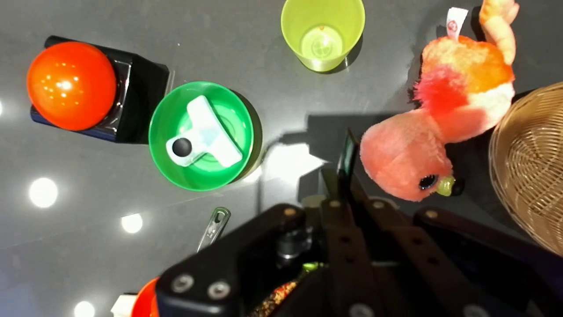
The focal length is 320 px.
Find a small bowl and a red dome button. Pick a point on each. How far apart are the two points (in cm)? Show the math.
Small bowl: pixel (198, 179), depth ≈ 38.7 cm
Red dome button: pixel (71, 86), depth ≈ 30.1 cm
Gap in the image plane ≈ 13.3 cm
Depth gap = 38.7 - 30.1 = 8.6 cm
Total distance = √(gap in the image plane² + depth gap²) = √(13.3² + 8.6²) = 15.8 cm
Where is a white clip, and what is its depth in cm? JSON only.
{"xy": [213, 134], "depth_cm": 37.3}
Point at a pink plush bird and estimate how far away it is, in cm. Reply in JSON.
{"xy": [403, 153], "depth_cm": 30.3}
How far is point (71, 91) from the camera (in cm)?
30.2
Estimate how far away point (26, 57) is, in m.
0.437
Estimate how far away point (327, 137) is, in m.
0.383
